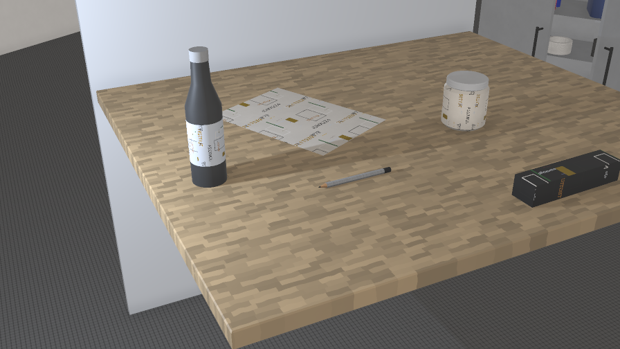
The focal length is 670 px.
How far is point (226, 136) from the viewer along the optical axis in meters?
1.30

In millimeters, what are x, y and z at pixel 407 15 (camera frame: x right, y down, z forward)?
(265, -432, 1811)

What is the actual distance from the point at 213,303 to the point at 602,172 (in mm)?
679

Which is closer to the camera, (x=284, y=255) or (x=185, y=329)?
(x=284, y=255)

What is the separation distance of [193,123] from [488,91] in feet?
1.92

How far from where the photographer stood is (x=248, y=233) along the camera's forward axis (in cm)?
99.9

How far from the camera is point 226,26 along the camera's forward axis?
159.7cm

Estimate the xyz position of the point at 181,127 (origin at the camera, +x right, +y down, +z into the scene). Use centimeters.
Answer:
(-25.8, -9.4, 133.9)

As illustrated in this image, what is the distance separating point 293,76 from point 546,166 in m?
0.70

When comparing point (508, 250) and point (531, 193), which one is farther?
point (531, 193)

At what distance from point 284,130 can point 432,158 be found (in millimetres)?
301

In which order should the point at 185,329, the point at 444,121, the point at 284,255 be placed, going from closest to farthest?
1. the point at 284,255
2. the point at 444,121
3. the point at 185,329

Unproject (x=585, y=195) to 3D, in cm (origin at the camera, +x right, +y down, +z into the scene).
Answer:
(45.1, 3.5, 109.1)

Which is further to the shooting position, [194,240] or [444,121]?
[444,121]

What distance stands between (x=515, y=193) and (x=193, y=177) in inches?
21.07

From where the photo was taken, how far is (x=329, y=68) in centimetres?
165.1

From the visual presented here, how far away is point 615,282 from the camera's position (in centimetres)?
194.3

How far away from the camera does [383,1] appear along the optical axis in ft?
5.77

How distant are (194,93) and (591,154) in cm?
67.6

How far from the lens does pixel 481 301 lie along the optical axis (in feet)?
6.14

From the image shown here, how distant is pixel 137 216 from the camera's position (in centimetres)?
171.0

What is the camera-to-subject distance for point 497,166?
1183 millimetres

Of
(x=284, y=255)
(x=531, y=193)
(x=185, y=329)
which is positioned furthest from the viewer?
(x=185, y=329)
